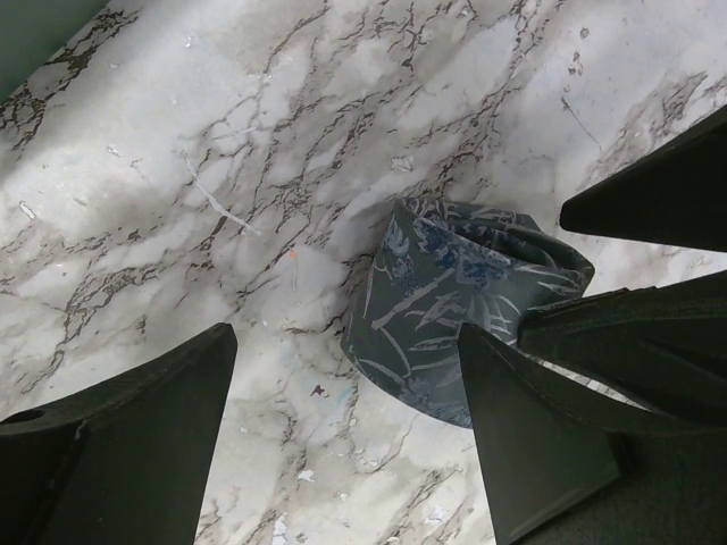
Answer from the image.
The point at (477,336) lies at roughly 5 inches from the camera.
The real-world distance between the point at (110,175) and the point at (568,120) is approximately 9 inches.
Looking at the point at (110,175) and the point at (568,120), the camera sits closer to the point at (110,175).
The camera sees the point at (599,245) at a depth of 10 inches.
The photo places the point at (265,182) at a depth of 7 inches.
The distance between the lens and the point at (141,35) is 6 inches.
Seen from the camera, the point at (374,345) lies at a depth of 7 inches.
